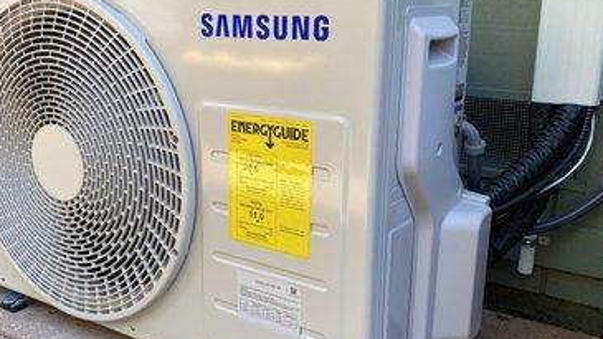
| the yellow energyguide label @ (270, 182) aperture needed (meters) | 0.11 |
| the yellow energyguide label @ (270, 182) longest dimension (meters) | 0.18 |
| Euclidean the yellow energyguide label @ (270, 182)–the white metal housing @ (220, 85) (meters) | 0.15 |
